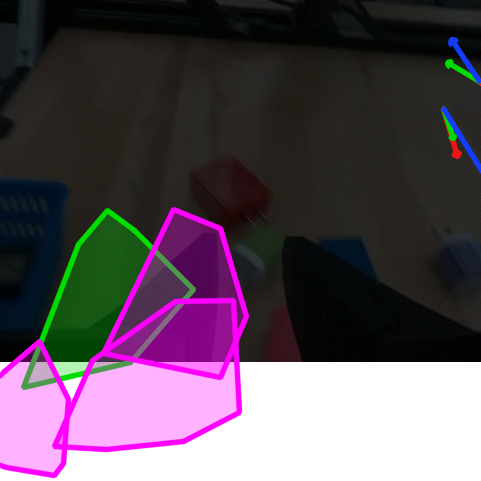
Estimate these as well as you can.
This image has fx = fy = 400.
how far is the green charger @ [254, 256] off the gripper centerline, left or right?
right 1.9 centimeters

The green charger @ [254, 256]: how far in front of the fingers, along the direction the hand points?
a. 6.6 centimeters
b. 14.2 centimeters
b

